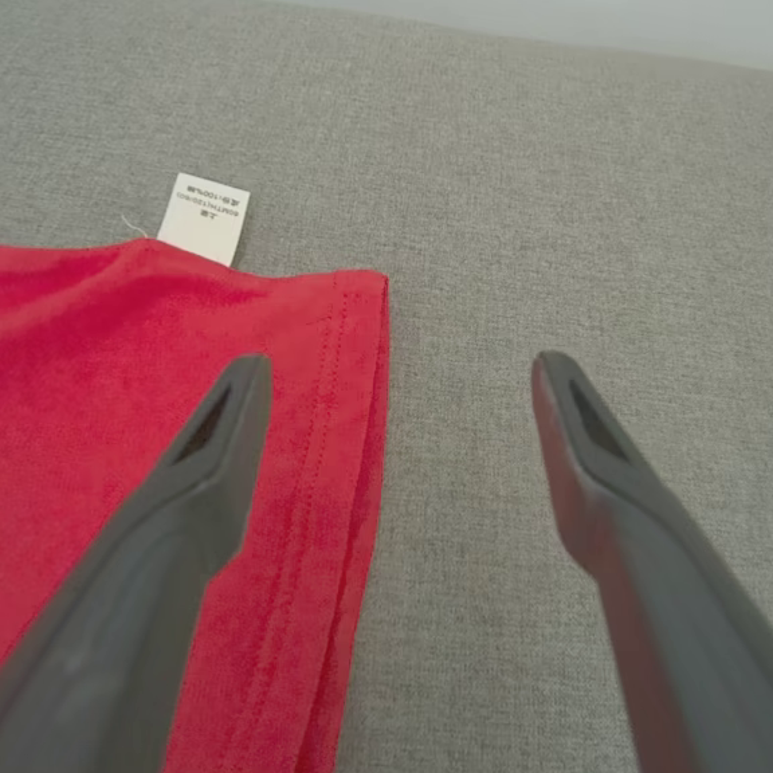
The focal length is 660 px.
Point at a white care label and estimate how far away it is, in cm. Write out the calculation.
Position in the image: (205, 205)
Opposite edges: (166, 206), (241, 229)
Apparent span = √((241 − 166)² + (229 − 206)²) = 78 px
Actual span ≈ 2.6 cm
Distance = focal length × actual span / apparent span = 660 × 2.6 / 78 = 22.0 cm
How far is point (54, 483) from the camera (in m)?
0.18
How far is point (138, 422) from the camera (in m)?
0.19
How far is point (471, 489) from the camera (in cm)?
20.0
